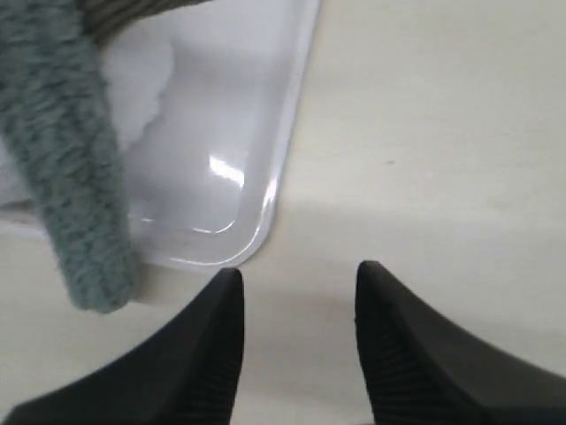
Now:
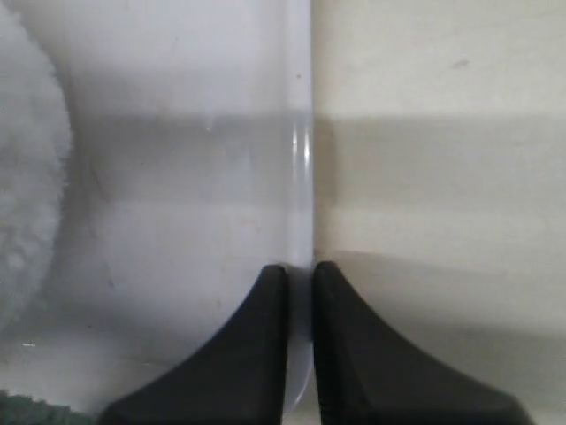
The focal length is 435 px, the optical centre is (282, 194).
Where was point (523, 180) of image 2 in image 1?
[414, 227]
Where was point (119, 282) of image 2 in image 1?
[168, 264]
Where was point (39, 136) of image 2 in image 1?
[131, 164]
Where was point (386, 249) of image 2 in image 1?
[339, 258]
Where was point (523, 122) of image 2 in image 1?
[416, 196]
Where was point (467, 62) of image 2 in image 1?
[391, 161]
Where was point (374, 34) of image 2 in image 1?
[345, 137]
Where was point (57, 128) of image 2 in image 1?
[143, 161]
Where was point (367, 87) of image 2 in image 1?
[338, 165]
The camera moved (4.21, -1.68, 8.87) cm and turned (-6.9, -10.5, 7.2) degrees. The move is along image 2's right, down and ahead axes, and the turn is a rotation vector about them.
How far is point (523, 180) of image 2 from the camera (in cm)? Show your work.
In image 1: (414, 227)
Lens distortion: small
Corrected for the turn = (414, 227) rotated by (6.9, 10.5, -7.2) degrees = (507, 152)
Shift in y = 152 - 180 = -28 px
Pixels from centre = 152 - 194 = -42 px
Depth = (focal length * move down - pixels from centre * move ahead) / shift = (435 * (-1.68) - (-42) * 8.87) / (-28) = (-730.8 - (-372.54)) / (-28) = -358.26 / (-28) = 12.8 cm
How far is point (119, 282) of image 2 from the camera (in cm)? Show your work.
In image 1: (168, 264)
Lens distortion: small
Corrected for the turn = (168, 264) rotated by (6.9, 10.5, -7.2) degrees = (257, 218)
Shift in x = 257 - 119 = 138 px
Pixels from centre = 257 - 282 = -25 px
Depth = (focal length * move right - pixels from centre * move ahead) / shift = (435 * 4.21 - (-25) * 8.87) / 138 = (1831.35 - (-221.75)) / 138 = 2053.1 / 138 = 14.9 cm
